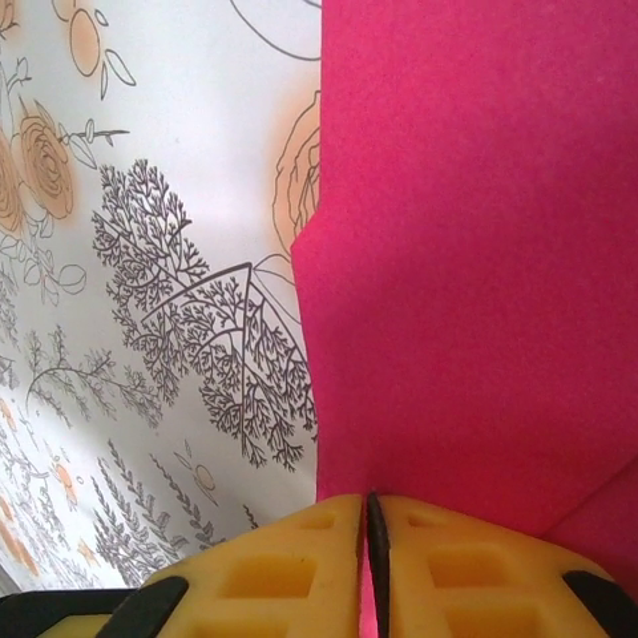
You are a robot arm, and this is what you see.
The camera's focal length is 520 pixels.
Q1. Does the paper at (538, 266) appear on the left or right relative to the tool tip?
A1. right

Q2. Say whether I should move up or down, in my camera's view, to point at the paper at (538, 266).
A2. up

